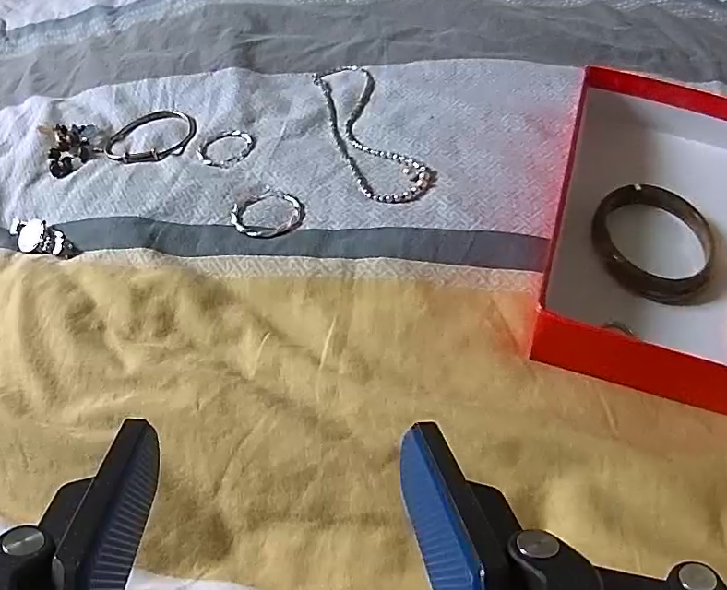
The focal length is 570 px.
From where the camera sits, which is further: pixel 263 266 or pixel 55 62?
pixel 55 62

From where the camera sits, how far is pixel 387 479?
8.49 inches

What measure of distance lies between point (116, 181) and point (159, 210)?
0.054 m

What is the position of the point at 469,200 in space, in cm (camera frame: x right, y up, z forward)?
(6.0, 5.3, 31.4)

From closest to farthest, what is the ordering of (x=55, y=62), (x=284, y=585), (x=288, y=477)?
(x=284, y=585)
(x=288, y=477)
(x=55, y=62)

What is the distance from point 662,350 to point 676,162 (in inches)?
6.82

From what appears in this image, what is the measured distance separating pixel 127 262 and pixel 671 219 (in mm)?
314

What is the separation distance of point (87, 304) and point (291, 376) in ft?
0.411

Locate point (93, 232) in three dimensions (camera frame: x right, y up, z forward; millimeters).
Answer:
(-166, 39, 323)

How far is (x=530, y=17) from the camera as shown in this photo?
467mm

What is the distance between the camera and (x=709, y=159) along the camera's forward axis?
0.320 meters

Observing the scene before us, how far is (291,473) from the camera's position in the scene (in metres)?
0.218

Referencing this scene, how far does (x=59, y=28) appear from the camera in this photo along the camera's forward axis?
24.27 inches

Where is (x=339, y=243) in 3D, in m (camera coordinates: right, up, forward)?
(-0.013, 0.027, 0.302)

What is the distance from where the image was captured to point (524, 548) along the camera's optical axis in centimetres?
7.7

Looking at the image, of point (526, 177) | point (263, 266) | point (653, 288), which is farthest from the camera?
point (526, 177)

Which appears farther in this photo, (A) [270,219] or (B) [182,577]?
(A) [270,219]

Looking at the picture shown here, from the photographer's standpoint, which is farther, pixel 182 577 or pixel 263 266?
pixel 263 266

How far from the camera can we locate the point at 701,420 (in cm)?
21.7

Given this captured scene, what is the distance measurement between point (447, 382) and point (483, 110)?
21.1 centimetres

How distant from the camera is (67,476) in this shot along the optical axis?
0.705 feet

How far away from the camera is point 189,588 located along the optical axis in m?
0.189

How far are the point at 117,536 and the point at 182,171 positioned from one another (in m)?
0.313
